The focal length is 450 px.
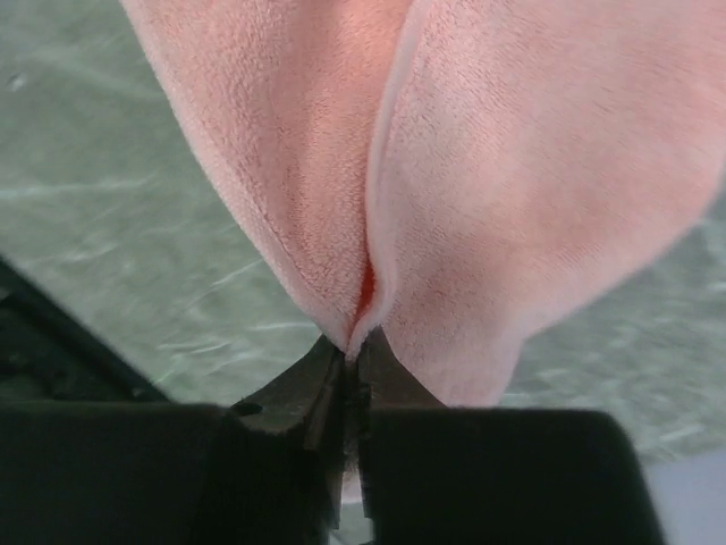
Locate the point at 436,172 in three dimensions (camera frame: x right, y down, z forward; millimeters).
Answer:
(23, -36, 162)

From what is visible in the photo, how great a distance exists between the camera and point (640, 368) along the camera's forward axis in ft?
0.925

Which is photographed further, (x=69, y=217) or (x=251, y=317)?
(x=251, y=317)

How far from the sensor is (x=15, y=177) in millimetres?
192

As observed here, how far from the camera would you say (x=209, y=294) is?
0.233 m

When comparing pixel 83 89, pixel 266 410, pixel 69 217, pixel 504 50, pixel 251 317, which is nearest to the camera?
pixel 266 410

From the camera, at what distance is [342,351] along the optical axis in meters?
0.109

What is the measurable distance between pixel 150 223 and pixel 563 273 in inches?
7.42

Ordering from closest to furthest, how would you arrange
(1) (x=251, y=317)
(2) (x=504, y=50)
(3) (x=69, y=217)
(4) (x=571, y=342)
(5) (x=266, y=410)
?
(5) (x=266, y=410) < (2) (x=504, y=50) < (3) (x=69, y=217) < (1) (x=251, y=317) < (4) (x=571, y=342)

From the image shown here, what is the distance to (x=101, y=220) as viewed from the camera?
8.08 inches

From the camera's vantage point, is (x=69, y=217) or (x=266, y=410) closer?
(x=266, y=410)

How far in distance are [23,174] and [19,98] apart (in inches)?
1.34

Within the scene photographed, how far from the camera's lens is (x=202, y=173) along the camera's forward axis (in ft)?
0.635

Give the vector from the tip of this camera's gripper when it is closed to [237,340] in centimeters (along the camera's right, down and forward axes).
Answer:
(-7.1, 2.1, 10.3)

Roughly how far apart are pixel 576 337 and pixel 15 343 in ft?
1.033

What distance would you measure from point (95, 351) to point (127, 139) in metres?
0.135

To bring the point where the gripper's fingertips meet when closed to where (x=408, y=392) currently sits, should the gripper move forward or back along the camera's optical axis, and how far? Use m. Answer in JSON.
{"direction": "back", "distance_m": 0.066}

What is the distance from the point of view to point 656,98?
0.158m

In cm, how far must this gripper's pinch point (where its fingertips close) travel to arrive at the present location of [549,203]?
9.2

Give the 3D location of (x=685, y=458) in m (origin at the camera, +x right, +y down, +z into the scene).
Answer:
(0.248, 0.148, 0.348)

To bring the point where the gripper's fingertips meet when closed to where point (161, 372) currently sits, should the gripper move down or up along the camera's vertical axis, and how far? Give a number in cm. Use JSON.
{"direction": "down", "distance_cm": 4.3}

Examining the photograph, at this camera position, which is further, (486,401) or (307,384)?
(486,401)

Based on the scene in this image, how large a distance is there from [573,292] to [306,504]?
172 mm

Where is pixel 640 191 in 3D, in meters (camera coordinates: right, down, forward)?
(0.107, -0.032, 0.176)

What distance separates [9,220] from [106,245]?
0.137 ft

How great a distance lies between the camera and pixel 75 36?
161 mm

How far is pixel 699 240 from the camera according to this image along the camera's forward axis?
22.5 centimetres
